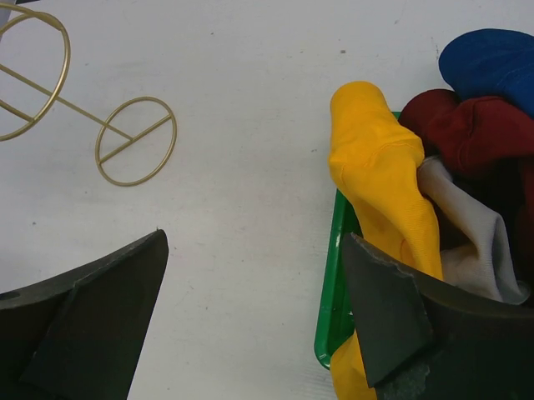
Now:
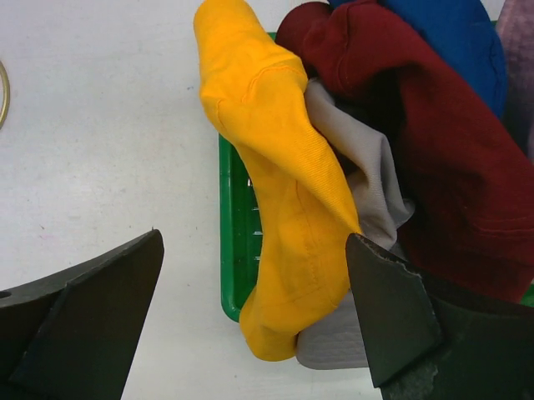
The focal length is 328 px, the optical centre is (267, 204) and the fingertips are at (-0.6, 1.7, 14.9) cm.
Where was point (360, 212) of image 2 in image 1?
[465, 280]
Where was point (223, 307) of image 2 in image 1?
[315, 350]
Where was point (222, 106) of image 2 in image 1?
[346, 169]
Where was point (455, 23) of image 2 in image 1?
out of view
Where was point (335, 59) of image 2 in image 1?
[458, 143]
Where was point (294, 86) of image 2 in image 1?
[410, 160]
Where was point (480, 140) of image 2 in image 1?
out of view
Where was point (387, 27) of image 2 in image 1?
[513, 122]
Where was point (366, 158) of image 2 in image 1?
[478, 233]
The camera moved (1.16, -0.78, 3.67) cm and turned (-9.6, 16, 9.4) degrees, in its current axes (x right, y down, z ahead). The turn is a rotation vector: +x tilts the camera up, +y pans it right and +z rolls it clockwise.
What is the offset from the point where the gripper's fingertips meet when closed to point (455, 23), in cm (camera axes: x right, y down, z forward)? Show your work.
Match in image 1: out of view, so can't triangulate
Estimated depth ≈ 15.4 cm
Right of the camera ≈ 9.0 cm
Down from the camera ≈ -8.7 cm
From the fingertips = (right, down, depth) − fingertips = (9.0, -8.7, 15.4) − (-0.6, 1.7, 14.9) = (9.6, -10.4, 0.5) cm
Is that point where the fingertips would close? no
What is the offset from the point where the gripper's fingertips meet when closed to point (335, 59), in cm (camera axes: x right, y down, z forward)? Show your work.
Match in image 1: (458, 143)
Lens distortion: small
Without the rotation = (458, 143) rotated by (9.6, -16, -9.4) degrees = (341, 72)
Parallax in y = 72 − 59 = 13 px
Pixels from centre = 72 − 204 = -132 px
Depth = (focal length × move down − pixels from centre × move ahead) ÷ parallax = (328 × (-0.78) − (-132) × 3.67) ÷ 13 = (-255.84 − (-484.44)) ÷ 13 = 228.6 ÷ 13 = 17.6 cm
Right of the camera = (x − centre x) × depth ÷ focal length = (335 − 267) × 17.6 ÷ 328 = 3.6 cm
Down from the camera = (y − centre y) × depth ÷ focal length = (59 − 204) × 17.6 ÷ 328 = -7.8 cm
From the fingertips = (right, down, depth) − fingertips = (3.6, -7.8, 17.6) − (-0.6, 1.7, 14.9) = (4.2, -9.5, 2.7) cm
Is that point where the fingertips would close? no
